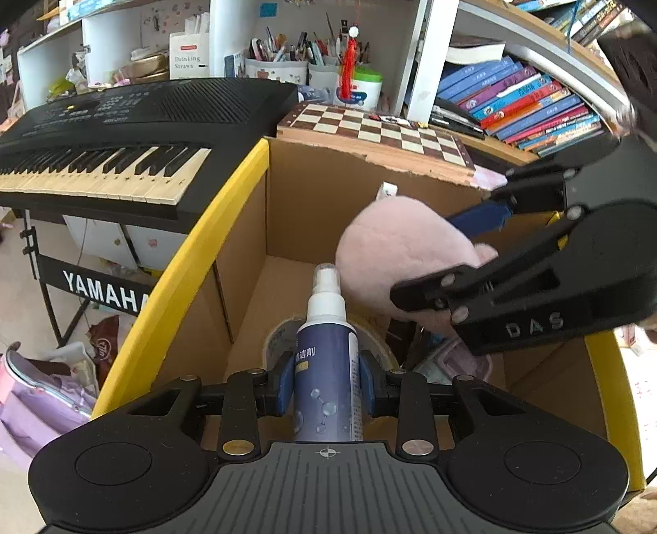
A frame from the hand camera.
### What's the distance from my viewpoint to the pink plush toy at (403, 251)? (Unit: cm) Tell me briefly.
Roughly 16.2cm from the viewpoint.

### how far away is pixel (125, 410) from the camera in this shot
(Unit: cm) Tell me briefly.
6.7cm or so.

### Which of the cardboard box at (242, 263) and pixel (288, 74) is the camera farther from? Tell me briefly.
Pixel (288, 74) is the more distant one.

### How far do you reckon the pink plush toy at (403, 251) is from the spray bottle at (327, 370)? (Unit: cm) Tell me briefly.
Around 7.6cm, point to point.

